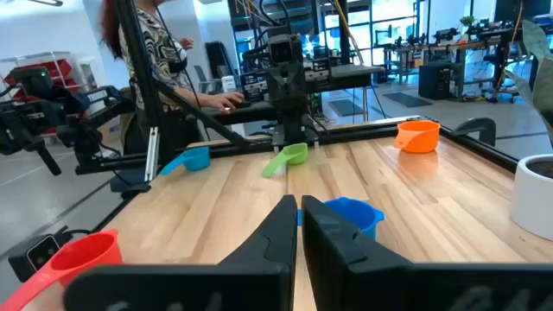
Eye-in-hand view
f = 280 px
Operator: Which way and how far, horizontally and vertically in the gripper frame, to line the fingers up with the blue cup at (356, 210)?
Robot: 9.7 centimeters to the right, then 13.9 centimeters down
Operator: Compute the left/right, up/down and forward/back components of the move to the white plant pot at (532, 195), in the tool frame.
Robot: 29.5 centimeters to the right, then 10.2 centimeters down, then 19.7 centimeters forward
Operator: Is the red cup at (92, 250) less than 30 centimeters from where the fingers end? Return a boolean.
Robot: false
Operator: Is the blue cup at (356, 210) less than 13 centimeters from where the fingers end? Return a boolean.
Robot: false
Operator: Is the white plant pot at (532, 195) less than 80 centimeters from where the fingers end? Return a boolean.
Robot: true
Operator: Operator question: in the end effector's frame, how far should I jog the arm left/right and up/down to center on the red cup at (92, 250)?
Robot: 25.5 centimeters to the left, then 19.3 centimeters down
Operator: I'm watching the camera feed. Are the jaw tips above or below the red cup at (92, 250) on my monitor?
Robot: above
